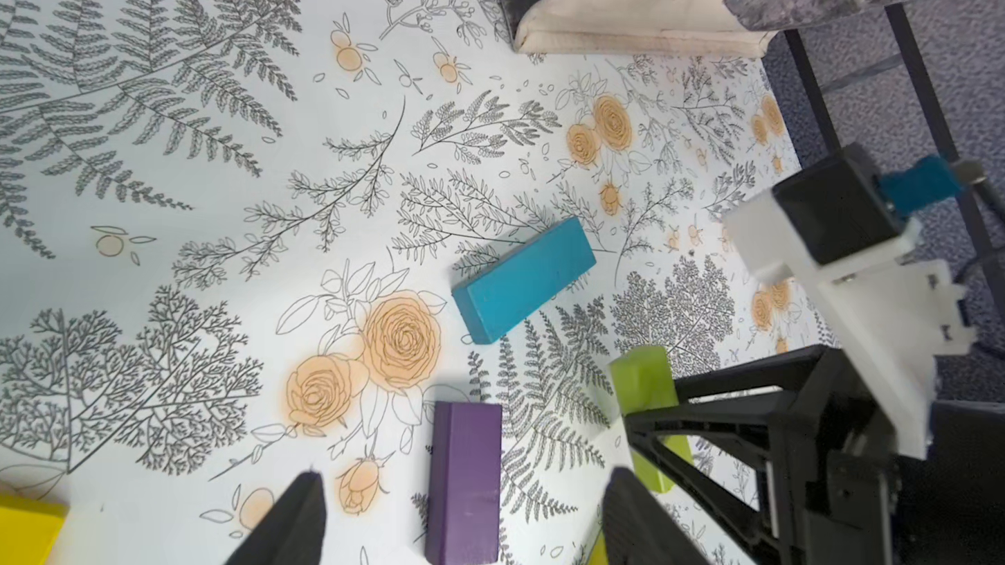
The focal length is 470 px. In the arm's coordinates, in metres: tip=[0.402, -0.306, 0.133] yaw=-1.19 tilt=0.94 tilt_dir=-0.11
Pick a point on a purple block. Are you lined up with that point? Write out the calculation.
Purple block: pixel (466, 424)
Where the gripper would land if lowered vertically: (305, 445)
Gap right in the picture ≈ 0.067 m
Gap up in the picture ≈ 0.006 m
Picture right, in the arm's axes = (cos(yaw), sin(yaw)) = (cos(-1.19), sin(-1.19)) = (0.372, -0.928)
Picture up, in the arm's axes = (-sin(yaw), cos(yaw)) = (0.928, 0.372)
Move = gap right × picture right + gap up × picture up = 0.067 × (0.372, -0.928) + 0.006 × (0.928, 0.372) = (0.030, -0.060) m
New position = tip + move = (0.402, -0.306) + (0.030, -0.060) = (0.432, -0.366) m
Length of the move = √(0.030² + (-0.060)²) = 0.067 m
Lined up (within 0.02 m)? 0.067 ≥ 0.02, so no
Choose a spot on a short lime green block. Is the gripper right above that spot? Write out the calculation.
Short lime green block: pixel (655, 395)
Where the gripper would land if lowered vertically: (305, 445)
Gap right in the picture ≈ 0.161 m
Gap up in the picture ≈ 0.016 m
Picture right, in the arm's axes = (cos(yaw), sin(yaw)) = (cos(-1.19), sin(-1.19)) = (0.372, -0.928)
Picture up, in the arm's axes = (-sin(yaw), cos(yaw)) = (0.928, 0.372)
Move = gap right × picture right + gap up × picture up = 0.161 × (0.372, -0.928) + 0.016 × (0.928, 0.372) = (0.075, -0.143) m
New position = tip + move = (0.402, -0.306) + (0.075, -0.143) = (0.477, -0.449) m
Length of the move = √(0.075² + (-0.143)²) = 0.161 m
Lined up (within 0.02 m)? 0.161 ≥ 0.02, so no
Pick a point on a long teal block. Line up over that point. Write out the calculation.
Long teal block: pixel (508, 291)
Where the gripper would land if lowered vertically: (305, 445)
Gap right in the picture ≈ 0.090 m
Gap up in the picture ≈ 0.063 m
Picture right, in the arm's axes = (cos(yaw), sin(yaw)) = (cos(-1.19), sin(-1.19)) = (0.372, -0.928)
Picture up, in the arm's axes = (-sin(yaw), cos(yaw)) = (0.928, 0.372)
Move = gap right × picture right + gap up × picture up = 0.090 × (0.372, -0.928) + 0.063 × (0.928, 0.372) = (0.092, -0.060) m
New position = tip + move = (0.402, -0.306) + (0.092, -0.060) = (0.494, -0.366) m
Length of the move = √(0.092² + (-0.060)²) = 0.110 m
Lined up already (within 0.02 m)? 0.110 ≥ 0.02, so no
